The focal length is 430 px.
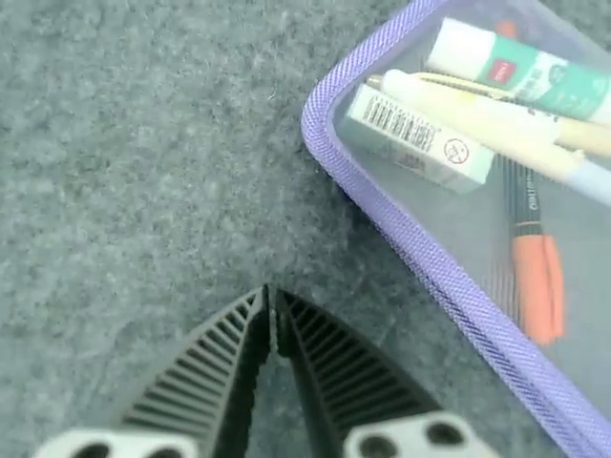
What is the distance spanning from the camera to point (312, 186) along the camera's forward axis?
165 mm

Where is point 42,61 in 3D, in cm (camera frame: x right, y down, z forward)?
(-9.4, -6.0, 15.4)

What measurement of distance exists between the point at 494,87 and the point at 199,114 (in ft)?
0.380

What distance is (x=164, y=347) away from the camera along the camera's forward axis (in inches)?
5.51

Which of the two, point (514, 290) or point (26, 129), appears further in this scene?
point (514, 290)

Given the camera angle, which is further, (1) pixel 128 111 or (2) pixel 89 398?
(1) pixel 128 111

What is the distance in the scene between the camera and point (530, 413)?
161 millimetres

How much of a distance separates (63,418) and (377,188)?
123 millimetres

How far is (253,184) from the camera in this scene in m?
0.160

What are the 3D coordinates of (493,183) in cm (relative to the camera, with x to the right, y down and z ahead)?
(7.9, -1.9, 18.2)

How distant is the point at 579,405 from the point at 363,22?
0.170m

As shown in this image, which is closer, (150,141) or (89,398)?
(89,398)

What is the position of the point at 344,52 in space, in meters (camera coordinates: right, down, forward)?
(0.017, -0.074, 0.182)

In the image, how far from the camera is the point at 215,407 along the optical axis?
8.4 cm

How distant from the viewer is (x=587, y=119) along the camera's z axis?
0.554ft

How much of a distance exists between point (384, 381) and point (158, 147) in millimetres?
113

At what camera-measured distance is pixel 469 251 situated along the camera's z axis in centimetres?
17.2

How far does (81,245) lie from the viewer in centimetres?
14.2

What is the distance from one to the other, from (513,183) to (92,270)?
16.7cm

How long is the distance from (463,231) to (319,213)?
6.0cm

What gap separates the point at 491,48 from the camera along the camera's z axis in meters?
0.168
